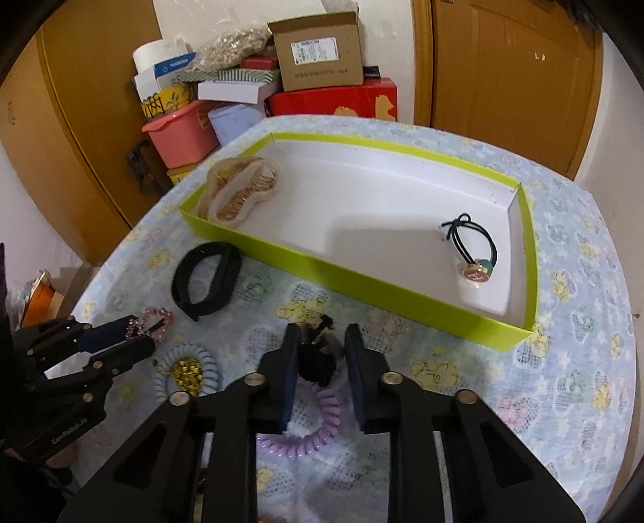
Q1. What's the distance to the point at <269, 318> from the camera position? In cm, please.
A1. 15.5 cm.

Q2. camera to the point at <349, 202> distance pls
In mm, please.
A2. 209 mm.

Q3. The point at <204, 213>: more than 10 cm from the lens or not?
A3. Yes.

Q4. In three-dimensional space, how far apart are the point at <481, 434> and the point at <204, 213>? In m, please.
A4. 0.220 m.

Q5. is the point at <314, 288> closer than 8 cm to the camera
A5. No.

